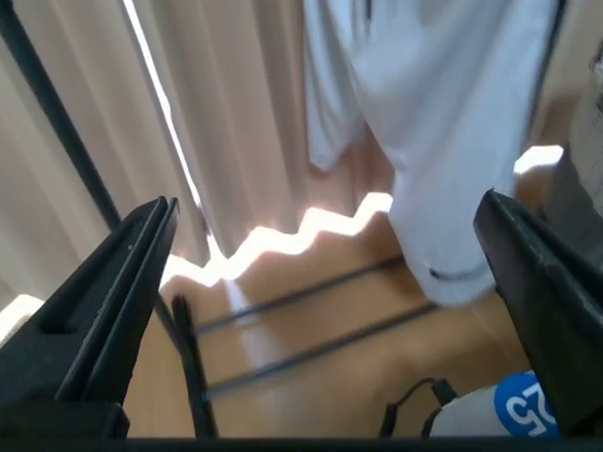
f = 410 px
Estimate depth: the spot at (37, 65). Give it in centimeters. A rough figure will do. 50 centimeters
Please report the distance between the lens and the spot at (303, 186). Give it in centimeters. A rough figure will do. 102 centimeters
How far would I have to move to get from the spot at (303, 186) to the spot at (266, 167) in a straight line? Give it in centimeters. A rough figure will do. 12 centimeters
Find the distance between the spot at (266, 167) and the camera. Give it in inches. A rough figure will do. 37 inches
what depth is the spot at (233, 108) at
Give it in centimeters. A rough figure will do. 82 centimeters
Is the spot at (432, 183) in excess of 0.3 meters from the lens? yes
